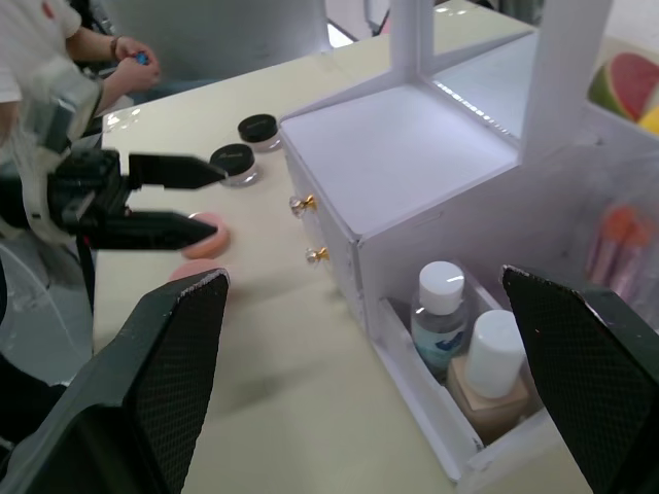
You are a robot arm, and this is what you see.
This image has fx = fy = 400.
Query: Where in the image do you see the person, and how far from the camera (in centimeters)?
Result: <62, 41>, 64.2 centimetres
